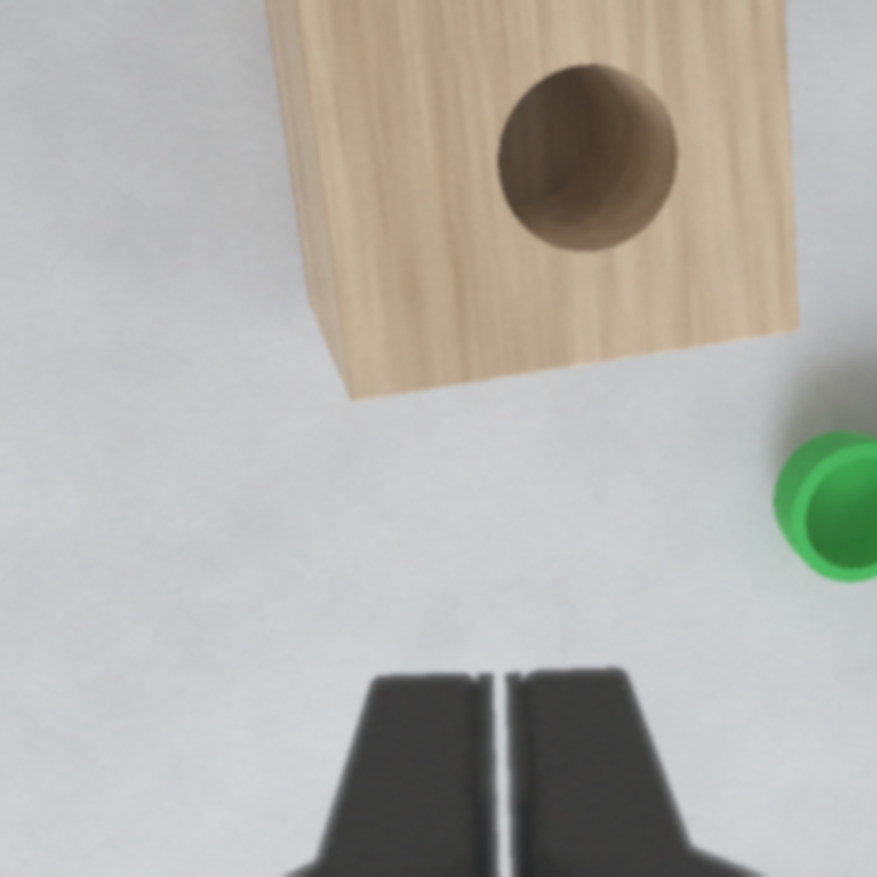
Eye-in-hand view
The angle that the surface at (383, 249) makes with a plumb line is 90 deg.
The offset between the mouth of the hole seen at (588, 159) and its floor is 4.9 centimetres.
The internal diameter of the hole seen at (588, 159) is 2.8 centimetres.
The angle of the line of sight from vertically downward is 20 deg.
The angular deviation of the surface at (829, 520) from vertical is 90 deg.
